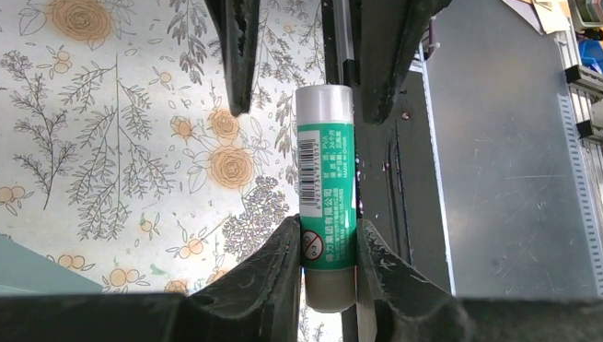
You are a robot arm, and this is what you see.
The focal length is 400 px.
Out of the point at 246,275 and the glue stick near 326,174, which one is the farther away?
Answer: glue stick near 326,174
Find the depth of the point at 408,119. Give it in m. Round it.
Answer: 0.48
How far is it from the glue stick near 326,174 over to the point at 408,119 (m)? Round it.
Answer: 0.38
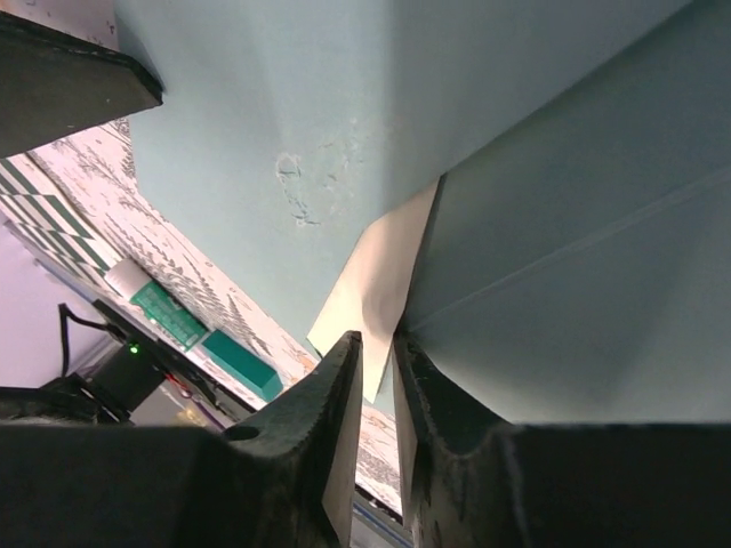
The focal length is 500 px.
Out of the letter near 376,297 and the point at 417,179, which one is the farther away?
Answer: letter near 376,297
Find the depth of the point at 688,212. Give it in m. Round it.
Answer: 0.07
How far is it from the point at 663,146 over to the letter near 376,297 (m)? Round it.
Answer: 0.09
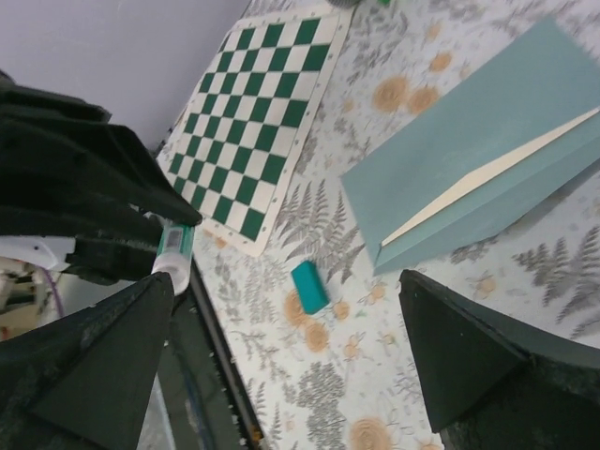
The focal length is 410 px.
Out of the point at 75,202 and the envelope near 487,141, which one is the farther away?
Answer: envelope near 487,141
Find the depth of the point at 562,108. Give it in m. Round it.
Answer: 0.30
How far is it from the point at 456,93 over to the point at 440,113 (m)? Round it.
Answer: 0.02
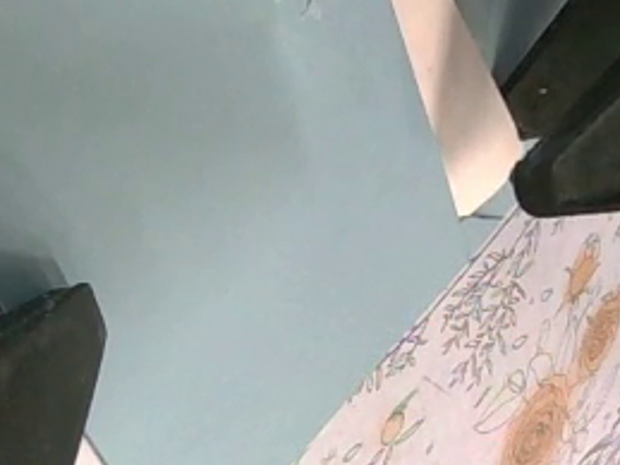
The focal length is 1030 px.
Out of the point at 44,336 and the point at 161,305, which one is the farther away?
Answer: point at 161,305
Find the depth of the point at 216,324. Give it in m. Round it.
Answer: 0.18
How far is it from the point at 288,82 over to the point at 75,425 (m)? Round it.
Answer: 0.07
